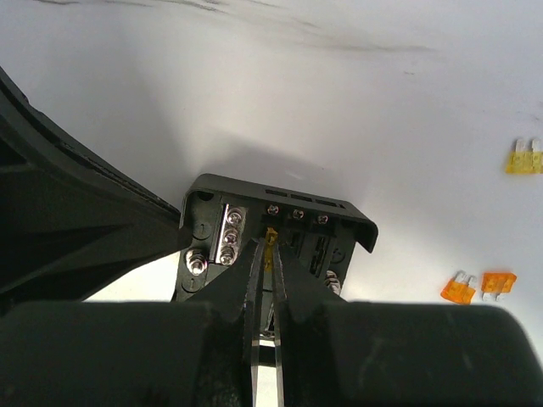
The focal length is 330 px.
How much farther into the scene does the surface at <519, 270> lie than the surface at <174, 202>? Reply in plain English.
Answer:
Roughly 2.9 cm.
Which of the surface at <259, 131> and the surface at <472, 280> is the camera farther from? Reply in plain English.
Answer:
The farther one is the surface at <472, 280>.
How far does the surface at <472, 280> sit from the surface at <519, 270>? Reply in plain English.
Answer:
Roughly 3.1 cm in a straight line.
